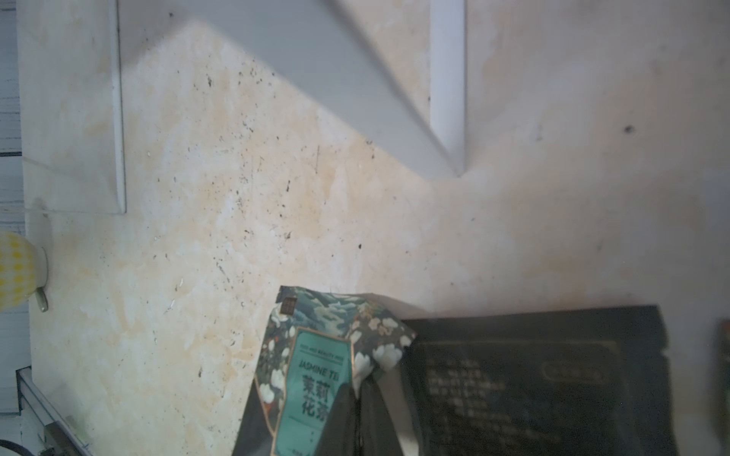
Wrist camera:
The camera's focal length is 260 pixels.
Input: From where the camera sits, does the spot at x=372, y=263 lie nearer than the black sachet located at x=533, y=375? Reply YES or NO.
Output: NO
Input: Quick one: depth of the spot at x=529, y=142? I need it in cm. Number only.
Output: 7.8
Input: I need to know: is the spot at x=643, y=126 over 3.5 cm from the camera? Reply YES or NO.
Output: YES
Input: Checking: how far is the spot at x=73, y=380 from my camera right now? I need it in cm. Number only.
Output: 31.6
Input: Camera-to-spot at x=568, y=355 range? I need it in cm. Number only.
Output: 7.2
